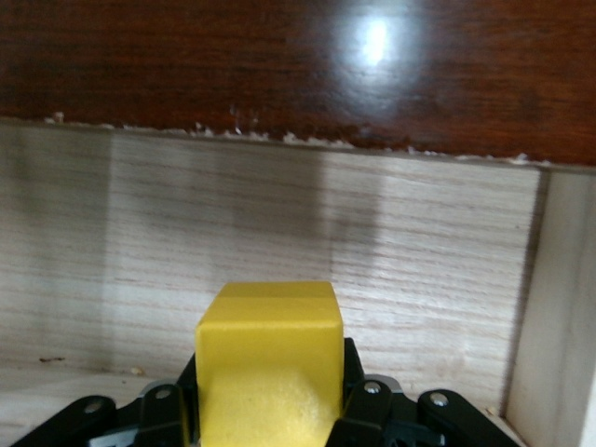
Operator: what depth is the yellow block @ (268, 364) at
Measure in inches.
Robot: Along the camera's viewing axis, the yellow block @ (268, 364) is 4.8 in out.
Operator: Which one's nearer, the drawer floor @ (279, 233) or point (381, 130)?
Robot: In this photo, of the drawer floor @ (279, 233) and point (381, 130), the one closer to the camera is point (381, 130).
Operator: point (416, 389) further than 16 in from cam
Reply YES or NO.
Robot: NO
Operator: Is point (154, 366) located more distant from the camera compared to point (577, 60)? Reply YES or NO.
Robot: YES
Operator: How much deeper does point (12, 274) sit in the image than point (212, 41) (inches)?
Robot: The distance from the camera to point (12, 274) exceeds that to point (212, 41) by 3.8 in.
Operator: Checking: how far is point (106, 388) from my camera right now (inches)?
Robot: By my estimate, point (106, 388) is 7.6 in from the camera.
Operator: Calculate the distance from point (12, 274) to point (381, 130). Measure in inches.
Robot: A straight line from point (12, 274) to point (381, 130) would be 8.6 in long.
